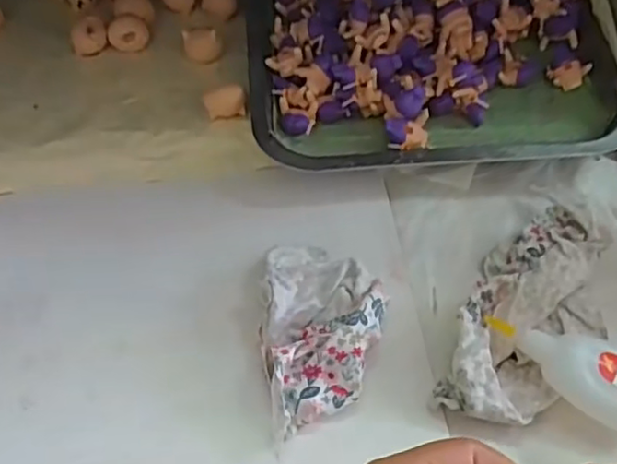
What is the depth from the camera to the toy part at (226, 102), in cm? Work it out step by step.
Opposite edges: (202, 101), (245, 101)
Physical span parallel to the image plane ≈ 3.1 cm
Span in the image = 245 - 202 = 43 px
Focal length ≈ 630 px
Depth = focal length · physical span / span in the image = 630 · 3.1 / 43 = 45.4 cm
